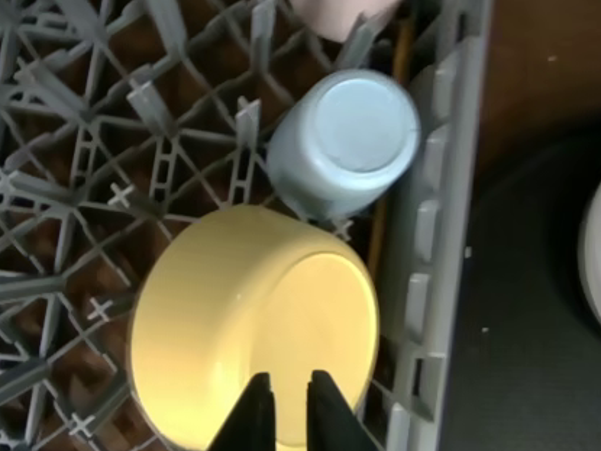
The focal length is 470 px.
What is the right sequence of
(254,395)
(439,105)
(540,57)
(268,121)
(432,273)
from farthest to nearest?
1. (540,57)
2. (268,121)
3. (439,105)
4. (432,273)
5. (254,395)

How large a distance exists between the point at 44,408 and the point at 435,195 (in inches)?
10.42

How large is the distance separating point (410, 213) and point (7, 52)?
26.6 cm

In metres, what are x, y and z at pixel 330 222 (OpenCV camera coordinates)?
(0.019, -0.002, 0.292)

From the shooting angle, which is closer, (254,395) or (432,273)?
(254,395)

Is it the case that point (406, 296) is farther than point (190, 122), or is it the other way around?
point (190, 122)

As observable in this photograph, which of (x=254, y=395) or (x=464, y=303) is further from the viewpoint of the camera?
(x=464, y=303)

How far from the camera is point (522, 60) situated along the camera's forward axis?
0.346m

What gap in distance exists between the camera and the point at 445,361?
0.222 meters

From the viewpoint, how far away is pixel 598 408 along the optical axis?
1.094 feet

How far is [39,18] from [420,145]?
0.821ft

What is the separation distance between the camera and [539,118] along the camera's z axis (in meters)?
0.345

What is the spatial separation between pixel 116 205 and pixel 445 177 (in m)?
0.185

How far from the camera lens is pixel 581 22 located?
0.354 metres

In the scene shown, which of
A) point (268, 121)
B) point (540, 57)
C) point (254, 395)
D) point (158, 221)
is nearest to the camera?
point (254, 395)

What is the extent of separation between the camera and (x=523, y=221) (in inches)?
13.20

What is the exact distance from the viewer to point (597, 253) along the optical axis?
337mm

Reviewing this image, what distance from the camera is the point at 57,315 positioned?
0.287m

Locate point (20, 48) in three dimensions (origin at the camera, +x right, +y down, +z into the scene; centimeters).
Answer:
(-17.8, -11.3, 29.6)

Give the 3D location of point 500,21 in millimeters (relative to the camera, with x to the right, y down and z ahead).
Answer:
(147, -150, 347)

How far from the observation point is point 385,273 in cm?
29.0

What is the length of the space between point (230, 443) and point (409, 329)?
0.197 meters

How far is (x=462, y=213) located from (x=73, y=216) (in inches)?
8.99
